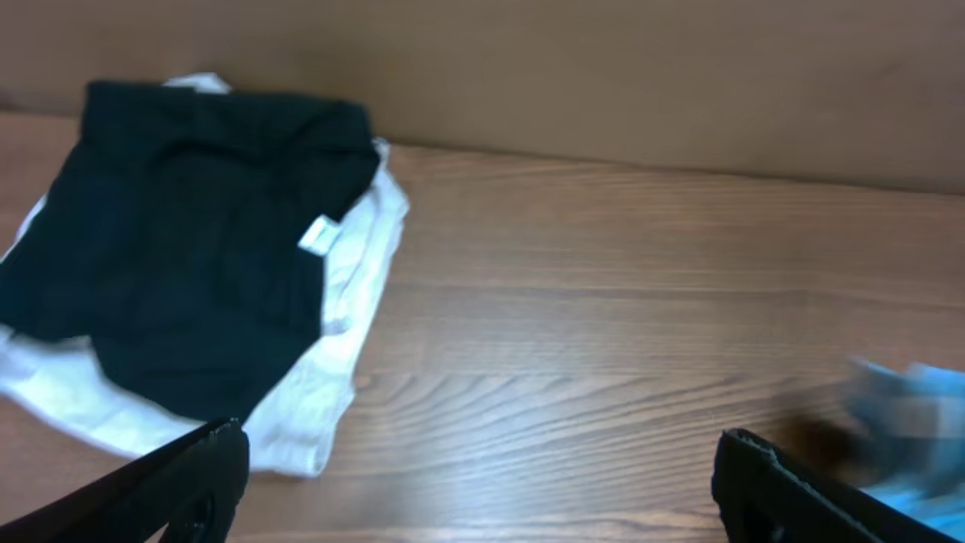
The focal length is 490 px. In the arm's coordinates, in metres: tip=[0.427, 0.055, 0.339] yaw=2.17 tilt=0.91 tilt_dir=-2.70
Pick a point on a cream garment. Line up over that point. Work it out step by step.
Cream garment: pixel (55, 382)
Where the gripper would land: (400, 488)
Error right in the image ≈ -0.240 m
Error up in the image ≈ 0.061 m
Image right, in the arm's axes = (cos(yaw), sin(yaw)) = (cos(2.17), sin(2.17)) = (-0.564, 0.826)
Image up, in the arm's axes = (-sin(yaw), cos(yaw)) = (-0.826, -0.564)
Move = error right * image right + error up * image up = -0.240 * (-0.564, 0.826) + 0.061 * (-0.826, -0.564) = (0.085, -0.233) m
New position = tip + move = (0.427, 0.055) + (0.085, -0.233) = (0.512, -0.178) m
Distance to move = sqrt(0.085^2 + (-0.233)^2) = 0.248 m
Lined up before the move (within 0.02 m)? 0.248 >= 0.02, so no
